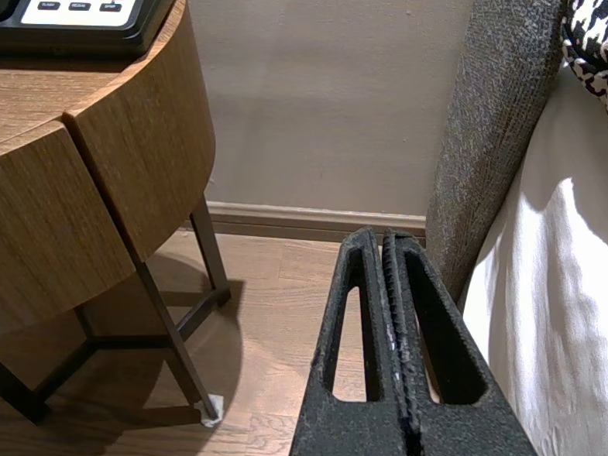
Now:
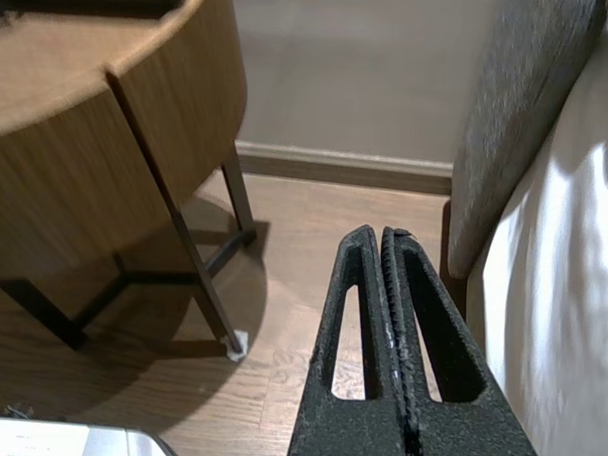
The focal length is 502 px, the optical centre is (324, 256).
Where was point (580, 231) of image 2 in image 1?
[557, 263]
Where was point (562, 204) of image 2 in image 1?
[537, 238]
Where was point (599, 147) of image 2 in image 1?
[568, 180]
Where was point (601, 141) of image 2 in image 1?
[568, 175]
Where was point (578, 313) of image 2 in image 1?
[564, 346]
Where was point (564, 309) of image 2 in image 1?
[549, 343]
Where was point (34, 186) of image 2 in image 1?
out of view
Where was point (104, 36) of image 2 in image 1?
[64, 86]
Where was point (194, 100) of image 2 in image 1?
[158, 147]
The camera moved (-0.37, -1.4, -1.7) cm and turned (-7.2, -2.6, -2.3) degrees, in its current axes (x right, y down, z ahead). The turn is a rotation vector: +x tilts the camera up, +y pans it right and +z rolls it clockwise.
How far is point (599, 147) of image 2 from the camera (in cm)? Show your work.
Match in image 1: (568, 180)
Lens distortion: small
With the camera's turn undone = (568, 180) rotated by (7.2, 2.6, 2.3) degrees = (608, 122)
Parallax in y = 122 − 147 = -25 px
Pixels from centre = 122 − 256 = -134 px
Depth = (focal length × move down − pixels from centre × move ahead) / parallax = (502 × (-1.4) − (-134) × (-1.7)) / (-25) = (-702.8 − 227.8) / (-25) = -930.6 / (-25) = 37.2 cm
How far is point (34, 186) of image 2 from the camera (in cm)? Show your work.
Match in image 1: out of view, so can't triangulate
Depth ≈ 35.2 cm
